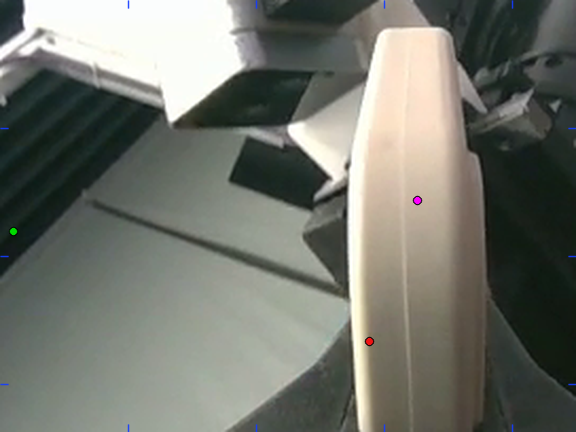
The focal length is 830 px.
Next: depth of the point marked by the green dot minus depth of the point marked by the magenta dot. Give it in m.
The additional distance from the camera to the point marked by the green dot, beyond the point marked by the magenta dot, is 3.64 m.
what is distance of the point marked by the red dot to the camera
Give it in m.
Along the camera's viewing axis, the point marked by the red dot is 0.08 m out.
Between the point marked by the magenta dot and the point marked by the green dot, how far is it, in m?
The point marked by the green dot and the point marked by the magenta dot are 3.81 m apart.
